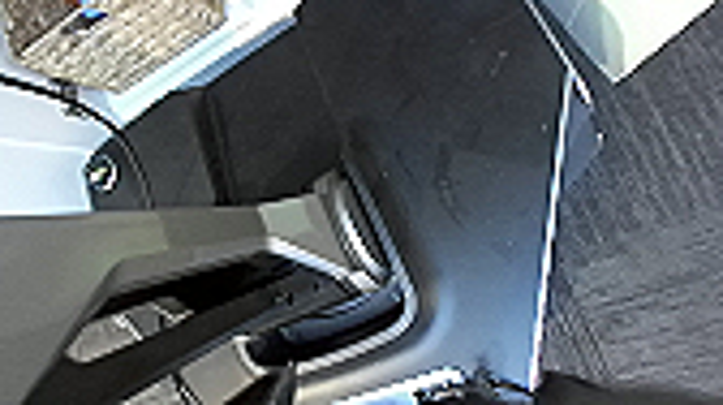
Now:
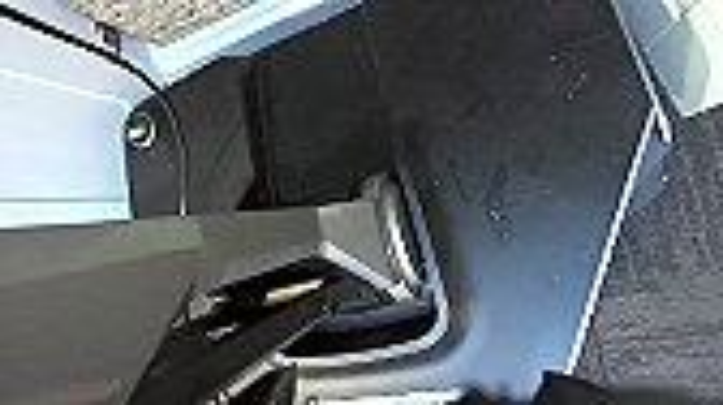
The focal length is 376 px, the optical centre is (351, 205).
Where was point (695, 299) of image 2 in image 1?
[662, 253]
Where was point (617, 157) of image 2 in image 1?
[545, 122]
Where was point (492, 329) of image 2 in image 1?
[460, 305]
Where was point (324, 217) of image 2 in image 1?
[268, 213]
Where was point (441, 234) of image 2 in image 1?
[397, 223]
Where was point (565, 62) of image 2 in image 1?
[484, 43]
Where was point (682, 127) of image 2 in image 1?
[615, 92]
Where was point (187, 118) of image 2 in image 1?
[145, 153]
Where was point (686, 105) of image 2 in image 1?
[613, 72]
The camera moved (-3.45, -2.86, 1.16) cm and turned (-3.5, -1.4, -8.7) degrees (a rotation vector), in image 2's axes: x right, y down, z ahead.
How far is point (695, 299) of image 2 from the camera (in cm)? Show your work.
Match in image 1: (662, 253)
Lens distortion: small
With the camera's turn undone = (662, 253) rotated by (3.5, 1.4, 8.7) degrees = (665, 278)
Shift in x = 665 − 695 = -30 px
Pixels from centre = 665 − 351 = 314 px
Depth = (focal length × move right − pixels from centre × move ahead) ÷ shift = (376 × (-3.45) − 314 × 1.16) ÷ (-30) = (-1297.2 − 364.24) ÷ (-30) = -1661.44 ÷ (-30) = 55.4 cm
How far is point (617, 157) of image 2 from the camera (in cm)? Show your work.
Match in image 1: (545, 122)
Lens distortion: small
With the camera's turn undone = (545, 122) rotated by (3.5, 1.4, 8.7) degrees = (572, 128)
Shift in x = 572 − 617 = -45 px
Pixels from centre = 572 − 351 = 221 px
Depth = (focal length × move right − pixels from centre × move ahead) ÷ shift = (376 × (-3.45) − 221 × 1.16) ÷ (-45) = (-1297.2 − 256.36) ÷ (-45) = -1553.56 ÷ (-45) = 34.5 cm
